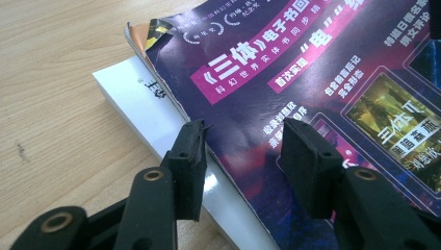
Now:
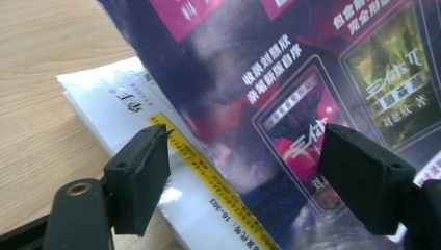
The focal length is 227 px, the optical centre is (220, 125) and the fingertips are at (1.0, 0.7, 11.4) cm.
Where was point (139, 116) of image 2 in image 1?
[166, 100]
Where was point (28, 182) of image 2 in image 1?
[69, 160]
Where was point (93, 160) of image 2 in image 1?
[123, 141]
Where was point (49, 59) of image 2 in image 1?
[79, 48]
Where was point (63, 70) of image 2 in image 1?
[92, 57]
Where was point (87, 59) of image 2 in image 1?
[113, 47]
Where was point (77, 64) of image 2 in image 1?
[104, 51]
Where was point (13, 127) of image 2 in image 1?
[52, 112]
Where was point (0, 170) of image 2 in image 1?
[45, 150]
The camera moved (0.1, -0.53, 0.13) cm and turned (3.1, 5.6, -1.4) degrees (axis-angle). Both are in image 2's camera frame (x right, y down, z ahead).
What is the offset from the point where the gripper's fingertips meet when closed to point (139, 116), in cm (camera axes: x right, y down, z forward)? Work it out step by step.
In image 1: (166, 100)
Lens distortion: small
Corrected for the turn = (166, 100) rotated by (-3.1, -5.6, 1.4) degrees = (143, 110)
Shift in y = 110 - 116 = -6 px, too small to triangulate
Depth: about 12.5 cm
Right of the camera = (x - centre x) * depth / focal length = (139 - 220) * 12.5 / 227 = -4.5 cm
Down from the camera = (y - centre y) * depth / focal length = (116 - 125) * 12.5 / 227 = -0.5 cm
Offset = (right, down, depth) - fingertips = (-4.5, -0.5, 12.5) - (1.0, 0.7, 11.4) = (-5.5, -1.2, 1.1) cm
Would the fingertips close on that exact spot? no
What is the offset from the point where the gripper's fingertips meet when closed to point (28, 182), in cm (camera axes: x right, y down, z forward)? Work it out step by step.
In image 1: (69, 160)
Lens distortion: small
Corrected for the turn = (69, 160) rotated by (-3.1, -5.6, 1.4) degrees = (32, 172)
Shift in y = 172 - 182 = -10 px
Pixels from centre = 172 - 125 = 47 px
Depth = (focal length * move down - pixels from centre * move ahead) / shift = (227 * (-0.53) - 47 * 0.13) / (-10) = (-120.31 - 6.11) / (-10) = -126.42 / (-10) = 12.6 cm
Right of the camera = (x - centre x) * depth / focal length = (28 - 220) * 12.6 / 227 = -10.7 cm
Down from the camera = (y - centre y) * depth / focal length = (182 - 125) * 12.6 / 227 = 3.2 cm
Offset = (right, down, depth) - fingertips = (-10.7, 3.2, 12.6) - (1.0, 0.7, 11.4) = (-11.7, 2.5, 1.2) cm
Would the fingertips close on that exact spot? no
